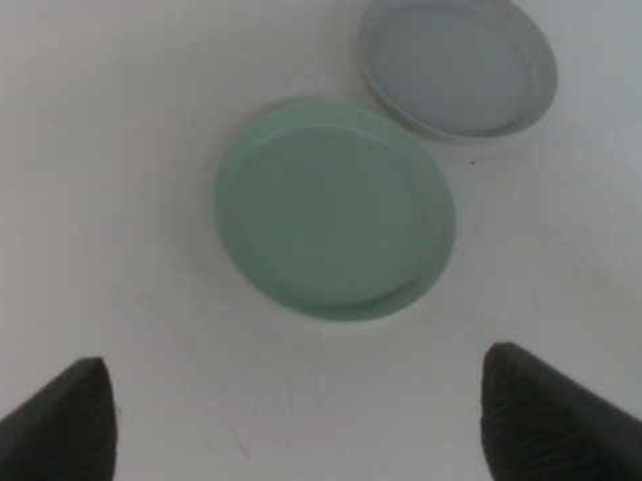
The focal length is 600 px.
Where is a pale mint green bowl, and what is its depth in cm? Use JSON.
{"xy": [333, 209], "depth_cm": 46.4}
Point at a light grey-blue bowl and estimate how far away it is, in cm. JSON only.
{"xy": [456, 64], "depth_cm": 58.5}
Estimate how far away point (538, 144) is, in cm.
54.3
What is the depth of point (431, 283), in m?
0.43
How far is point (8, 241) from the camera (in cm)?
43.8
